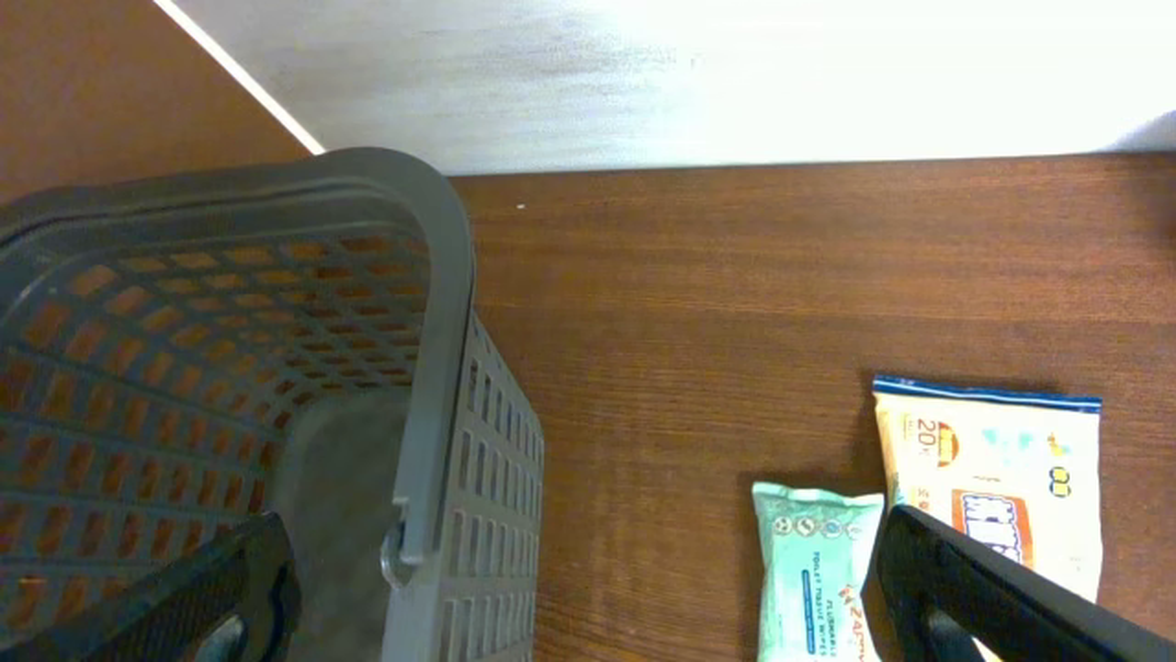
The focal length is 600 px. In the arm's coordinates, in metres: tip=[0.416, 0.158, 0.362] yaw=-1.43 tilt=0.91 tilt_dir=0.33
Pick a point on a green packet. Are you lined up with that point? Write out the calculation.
Green packet: pixel (818, 525)
Spot straight below the gripper: (709, 593)
Error right in the picture ≈ 0.078 m
Error up in the picture ≈ 0.042 m
Picture right, in the arm's axes = (cos(yaw), sin(yaw)) = (cos(-1.43), sin(-1.43)) = (0.140, -0.990)
Picture up, in the arm's axes = (-sin(yaw), cos(yaw)) = (0.990, 0.140)
Move = error right × picture right + error up × picture up = 0.078 × (0.140, -0.990) + 0.042 × (0.990, 0.140) = (0.052, -0.071) m
Target = tip + move = (0.416, 0.158) + (0.052, -0.071) = (0.468, 0.087) m
Length of the move = √(0.052² + (-0.071)²) = 0.088 m
Lined up (within 0.02 m)? 0.088 ≥ 0.02, so no
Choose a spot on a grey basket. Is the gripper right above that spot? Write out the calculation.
Grey basket: pixel (254, 368)
Spot straight below the gripper: (709, 593)
Error right in the picture ≈ -0.326 m
Error up in the picture ≈ 0.154 m
Picture right, in the arm's axes = (cos(yaw), sin(yaw)) = (cos(-1.43), sin(-1.43)) = (0.140, -0.990)
Picture up, in the arm's axes = (-sin(yaw), cos(yaw)) = (0.990, 0.140)
Move = error right × picture right + error up × picture up = -0.326 × (0.140, -0.990) + 0.154 × (0.990, 0.140) = (0.107, 0.344) m
Target = tip + move = (0.416, 0.158) + (0.107, 0.344) = (0.523, 0.502) m
Length of the move = √(0.107² + 0.344²) = 0.360 m
Lined up (within 0.02 m)? 0.360 ≥ 0.02, so no
